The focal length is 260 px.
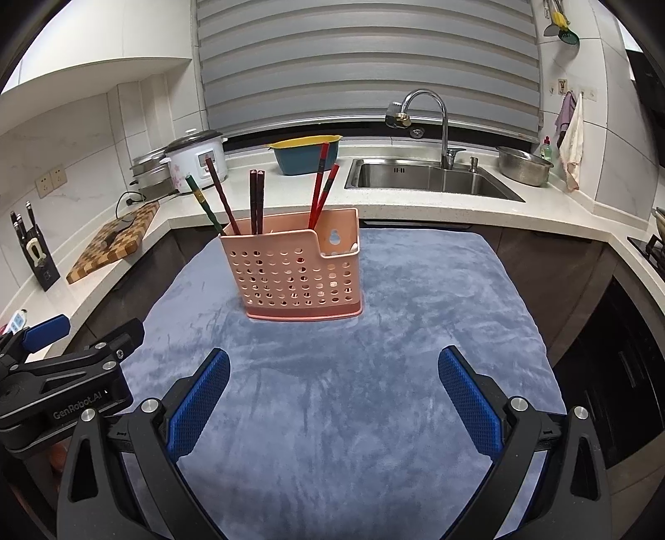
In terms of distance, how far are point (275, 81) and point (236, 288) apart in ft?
3.331

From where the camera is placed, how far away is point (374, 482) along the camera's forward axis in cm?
19.1

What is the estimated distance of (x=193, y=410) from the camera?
2.89 inches

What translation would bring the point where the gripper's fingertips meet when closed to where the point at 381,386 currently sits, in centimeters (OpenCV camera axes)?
(5.4, 8.9, 14.9)

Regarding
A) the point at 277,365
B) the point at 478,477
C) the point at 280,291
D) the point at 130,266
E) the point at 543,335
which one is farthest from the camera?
the point at 543,335

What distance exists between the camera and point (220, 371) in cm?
9.9

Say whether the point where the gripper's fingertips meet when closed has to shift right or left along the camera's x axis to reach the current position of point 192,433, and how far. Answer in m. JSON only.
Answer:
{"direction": "left", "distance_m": 0.052}

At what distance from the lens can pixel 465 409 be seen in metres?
0.076

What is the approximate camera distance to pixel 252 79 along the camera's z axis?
88.3 centimetres

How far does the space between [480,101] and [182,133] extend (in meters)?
1.478

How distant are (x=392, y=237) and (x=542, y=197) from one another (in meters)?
0.657

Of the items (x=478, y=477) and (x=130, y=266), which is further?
(x=130, y=266)

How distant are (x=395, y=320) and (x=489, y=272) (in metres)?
0.230

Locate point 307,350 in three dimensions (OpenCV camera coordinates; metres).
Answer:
(-0.035, 0.094, 0.330)

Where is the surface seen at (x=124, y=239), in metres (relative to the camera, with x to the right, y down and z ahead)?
(-0.606, -0.116, 0.553)

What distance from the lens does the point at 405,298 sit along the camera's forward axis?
1.273 feet

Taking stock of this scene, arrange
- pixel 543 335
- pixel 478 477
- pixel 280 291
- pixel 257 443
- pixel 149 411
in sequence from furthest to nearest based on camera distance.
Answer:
1. pixel 543 335
2. pixel 280 291
3. pixel 257 443
4. pixel 478 477
5. pixel 149 411

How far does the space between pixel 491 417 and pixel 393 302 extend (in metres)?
0.330

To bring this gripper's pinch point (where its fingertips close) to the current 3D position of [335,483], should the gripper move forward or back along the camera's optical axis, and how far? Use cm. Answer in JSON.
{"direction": "forward", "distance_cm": 6.6}

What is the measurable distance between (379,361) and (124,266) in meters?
0.671

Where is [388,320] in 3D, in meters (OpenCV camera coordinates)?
(0.077, 0.058, 0.356)

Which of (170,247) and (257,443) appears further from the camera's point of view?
(170,247)

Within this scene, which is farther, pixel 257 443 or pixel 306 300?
pixel 306 300

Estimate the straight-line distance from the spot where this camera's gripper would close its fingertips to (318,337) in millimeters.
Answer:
225

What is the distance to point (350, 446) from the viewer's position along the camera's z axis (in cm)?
22.6

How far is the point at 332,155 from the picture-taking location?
0.839 meters

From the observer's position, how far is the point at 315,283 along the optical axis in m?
0.344
